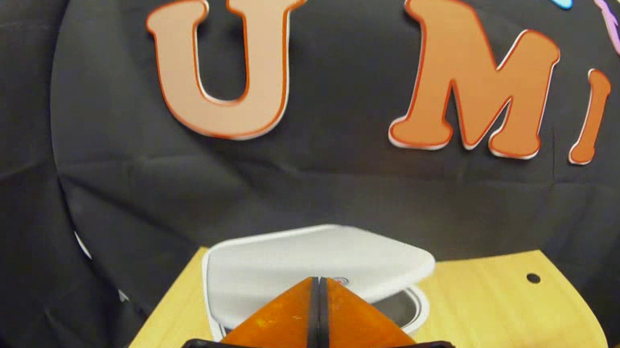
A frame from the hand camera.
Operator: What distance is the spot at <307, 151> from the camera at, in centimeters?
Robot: Roughly 46.5 cm from the viewpoint.
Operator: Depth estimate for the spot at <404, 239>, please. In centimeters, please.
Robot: Roughly 58.9 cm from the viewpoint.
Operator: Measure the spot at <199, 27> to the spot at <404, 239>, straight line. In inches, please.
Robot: It's about 26.9 in.
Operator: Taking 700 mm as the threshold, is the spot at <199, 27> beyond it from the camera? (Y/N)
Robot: N
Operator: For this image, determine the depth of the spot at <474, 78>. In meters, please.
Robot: It's roughly 0.351 m from the lens.
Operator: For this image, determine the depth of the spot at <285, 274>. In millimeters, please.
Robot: Looks like 226 mm.
